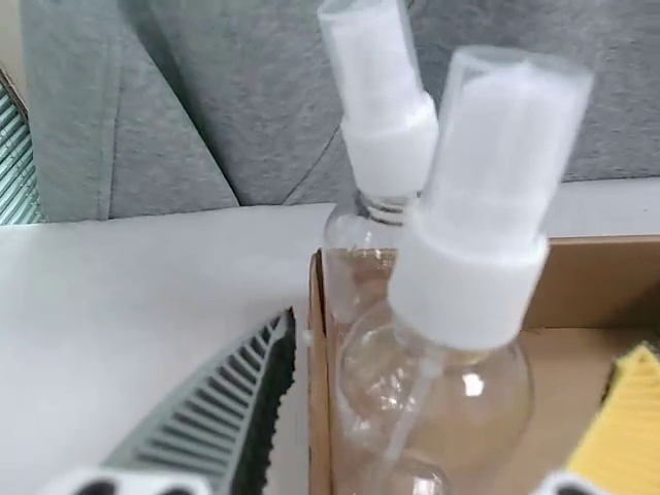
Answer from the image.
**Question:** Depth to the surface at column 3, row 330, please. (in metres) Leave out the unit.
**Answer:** 0.248

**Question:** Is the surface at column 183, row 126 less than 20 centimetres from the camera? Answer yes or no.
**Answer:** no

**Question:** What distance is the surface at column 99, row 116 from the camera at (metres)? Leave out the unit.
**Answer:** 0.247

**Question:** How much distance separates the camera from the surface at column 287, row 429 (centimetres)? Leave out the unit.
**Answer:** 19.4

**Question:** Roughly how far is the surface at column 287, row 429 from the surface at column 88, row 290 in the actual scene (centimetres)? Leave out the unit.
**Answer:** 15.1

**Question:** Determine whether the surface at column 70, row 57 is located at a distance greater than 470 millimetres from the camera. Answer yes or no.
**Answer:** no

